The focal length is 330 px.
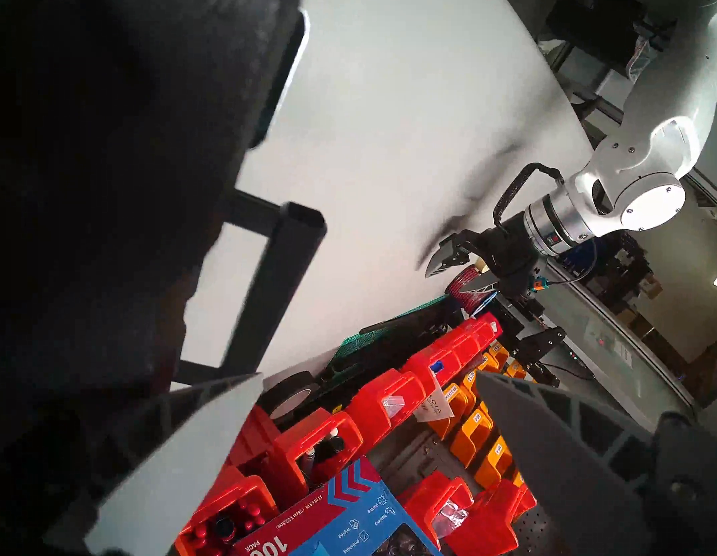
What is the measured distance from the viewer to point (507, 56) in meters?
0.26

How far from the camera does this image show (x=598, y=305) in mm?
1941

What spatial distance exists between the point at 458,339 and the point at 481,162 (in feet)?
1.31

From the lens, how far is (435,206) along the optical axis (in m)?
0.39

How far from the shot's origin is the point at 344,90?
0.19 m

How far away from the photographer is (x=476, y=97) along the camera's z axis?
0.28 m

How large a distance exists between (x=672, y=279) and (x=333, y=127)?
5424 mm

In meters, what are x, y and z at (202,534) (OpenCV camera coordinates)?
(-0.144, 0.233, 0.254)

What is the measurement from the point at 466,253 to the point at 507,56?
0.24m

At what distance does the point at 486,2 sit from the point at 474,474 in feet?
2.52

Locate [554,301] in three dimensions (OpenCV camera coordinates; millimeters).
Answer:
(1086, 127, 1701)

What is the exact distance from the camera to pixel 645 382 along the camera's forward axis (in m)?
1.45

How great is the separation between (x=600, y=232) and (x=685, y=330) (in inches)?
209.88

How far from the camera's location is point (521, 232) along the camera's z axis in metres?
0.40

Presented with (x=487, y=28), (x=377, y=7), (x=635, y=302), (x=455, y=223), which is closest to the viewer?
(x=377, y=7)

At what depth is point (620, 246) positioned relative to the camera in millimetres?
3573

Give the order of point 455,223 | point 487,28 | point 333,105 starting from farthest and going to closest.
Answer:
point 455,223
point 487,28
point 333,105

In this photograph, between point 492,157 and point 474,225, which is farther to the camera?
point 474,225

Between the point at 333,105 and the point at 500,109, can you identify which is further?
the point at 500,109

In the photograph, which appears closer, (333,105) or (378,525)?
(333,105)

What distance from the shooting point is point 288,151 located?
0.641 feet

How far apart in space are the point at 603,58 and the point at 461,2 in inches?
85.42

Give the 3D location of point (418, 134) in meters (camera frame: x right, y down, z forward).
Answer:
(0.050, -0.120, 0.267)
